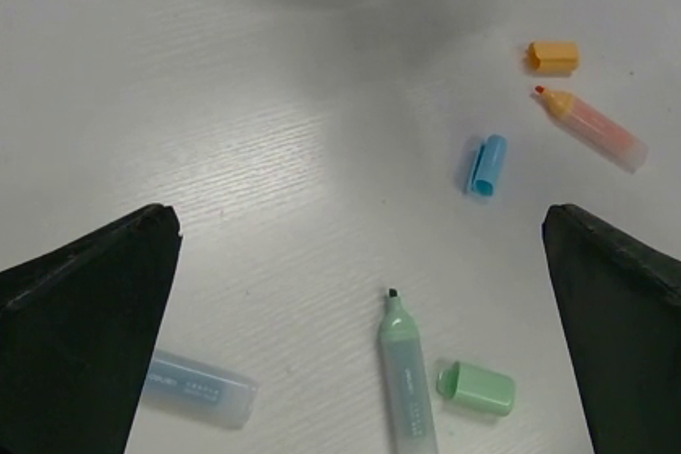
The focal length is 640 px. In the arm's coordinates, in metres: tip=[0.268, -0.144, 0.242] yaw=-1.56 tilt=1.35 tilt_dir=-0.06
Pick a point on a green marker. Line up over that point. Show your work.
Green marker: at (399, 333)
Going straight down, the gripper lands at: (233, 350)
Error right in the picture ≈ 0.093 m
Error up in the picture ≈ 0.013 m
Picture right, in the arm's axes = (cos(yaw), sin(yaw)) = (cos(-1.56), sin(-1.56)) = (0.011, -1.000)
Picture up, in the arm's axes = (-sin(yaw), cos(yaw)) = (1.000, 0.011)
Move = error right · picture right + error up · picture up = 0.093 · (0.011, -1.000) + 0.013 · (1.000, 0.011) = (0.014, -0.093) m
Target = tip + move = (0.268, -0.144) + (0.014, -0.093) = (0.282, -0.237) m
Distance to move = √(0.014² + (-0.093)²) = 0.094 m
Lined up before moving (within 0.02 m)? 0.094 ≥ 0.02, so no
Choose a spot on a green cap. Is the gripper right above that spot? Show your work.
Green cap: at (474, 388)
Going straight down, the gripper lands at: (233, 350)
Error right in the picture ≈ 0.139 m
Error up in the picture ≈ -0.016 m
Picture right, in the arm's axes = (cos(yaw), sin(yaw)) = (cos(-1.56), sin(-1.56)) = (0.011, -1.000)
Picture up, in the arm's axes = (-sin(yaw), cos(yaw)) = (1.000, 0.011)
Move = error right · picture right + error up · picture up = 0.139 · (0.011, -1.000) + (-0.016) · (1.000, 0.011) = (-0.014, -0.139) m
Target = tip + move = (0.268, -0.144) + (-0.014, -0.139) = (0.254, -0.283) m
Distance to move = √((-0.014)² + (-0.139)²) = 0.140 m
Lined up (within 0.02 m)? 0.140 ≥ 0.02, so no
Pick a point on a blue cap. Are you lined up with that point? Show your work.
Blue cap: at (482, 185)
Going straight down, the gripper lands at: (233, 350)
Error right in the picture ≈ 0.153 m
Error up in the picture ≈ 0.113 m
Picture right, in the arm's axes = (cos(yaw), sin(yaw)) = (cos(-1.56), sin(-1.56)) = (0.011, -1.000)
Picture up, in the arm's axes = (-sin(yaw), cos(yaw)) = (1.000, 0.011)
Move = error right · picture right + error up · picture up = 0.153 · (0.011, -1.000) + 0.113 · (1.000, 0.011) = (0.115, -0.152) m
Target = tip + move = (0.268, -0.144) + (0.115, -0.152) = (0.383, -0.296) m
Distance to move = √(0.115² + (-0.152)²) = 0.191 m
Lined up (within 0.02 m)? 0.191 ≥ 0.02, so no
